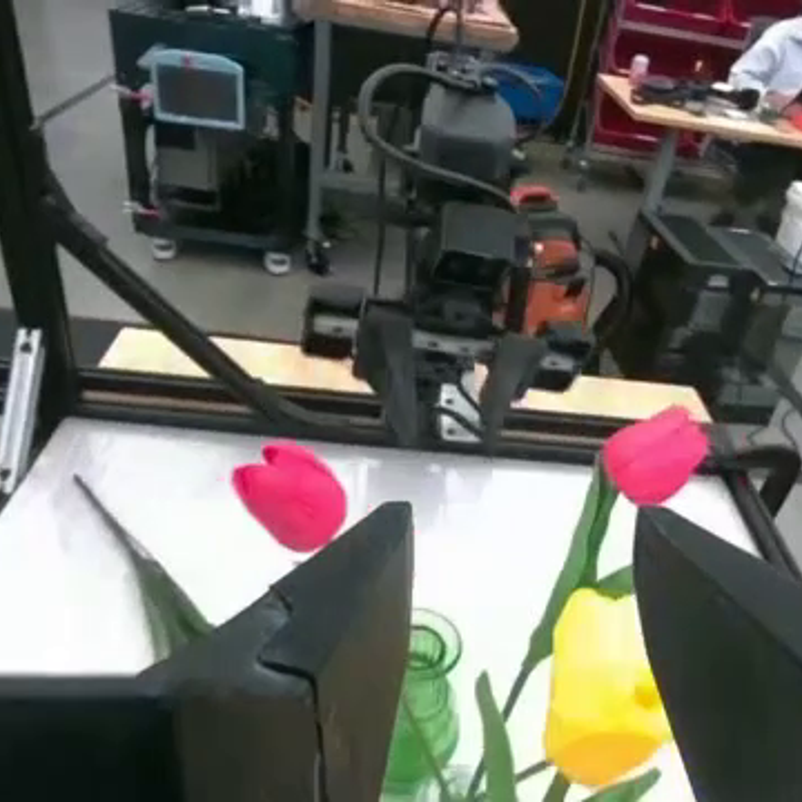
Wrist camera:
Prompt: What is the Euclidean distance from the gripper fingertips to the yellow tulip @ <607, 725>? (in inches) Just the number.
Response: 4.9

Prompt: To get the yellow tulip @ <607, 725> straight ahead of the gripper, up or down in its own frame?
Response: down

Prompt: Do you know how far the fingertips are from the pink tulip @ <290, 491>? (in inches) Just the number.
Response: 6.9

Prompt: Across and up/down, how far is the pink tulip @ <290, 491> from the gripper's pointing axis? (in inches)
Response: left by 2.9 / down by 2.7

